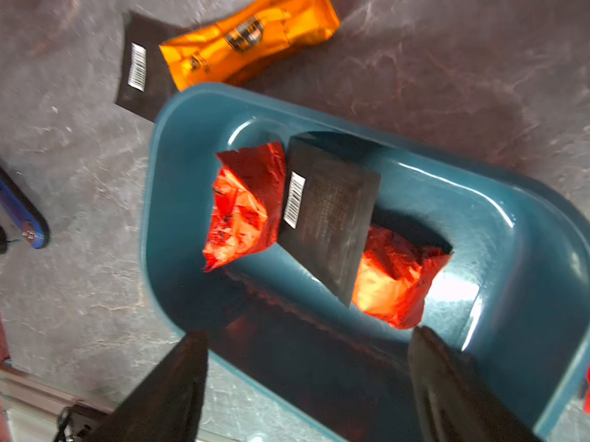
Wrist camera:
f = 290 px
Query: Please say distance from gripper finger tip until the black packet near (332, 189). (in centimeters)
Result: 9.4
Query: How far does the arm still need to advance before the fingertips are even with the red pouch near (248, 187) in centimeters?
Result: 10.0
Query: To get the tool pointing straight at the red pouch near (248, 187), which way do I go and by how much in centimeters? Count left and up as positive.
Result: (3.7, 0.3)
